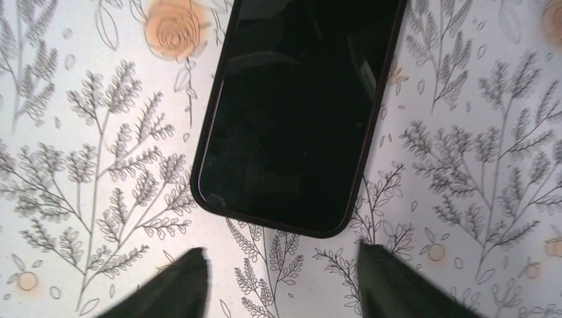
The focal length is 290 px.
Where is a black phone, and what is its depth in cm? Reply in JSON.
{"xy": [301, 76], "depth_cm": 13.7}
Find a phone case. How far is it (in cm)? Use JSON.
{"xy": [219, 211], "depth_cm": 14.0}
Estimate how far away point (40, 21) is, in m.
0.132
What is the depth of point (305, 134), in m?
0.139
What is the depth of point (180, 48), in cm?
13.7
